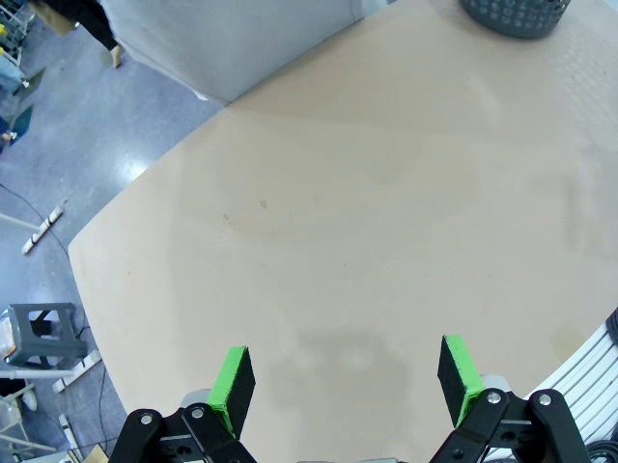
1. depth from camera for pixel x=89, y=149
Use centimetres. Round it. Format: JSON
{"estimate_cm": 176}
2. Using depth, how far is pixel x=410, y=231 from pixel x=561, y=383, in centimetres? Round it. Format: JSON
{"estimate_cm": 28}
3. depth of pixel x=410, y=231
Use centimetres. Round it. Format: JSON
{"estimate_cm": 42}
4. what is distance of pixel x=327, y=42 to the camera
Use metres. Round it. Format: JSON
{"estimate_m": 0.51}
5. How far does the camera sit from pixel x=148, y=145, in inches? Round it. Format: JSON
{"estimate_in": 64}
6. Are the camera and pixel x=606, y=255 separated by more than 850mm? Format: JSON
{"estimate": false}
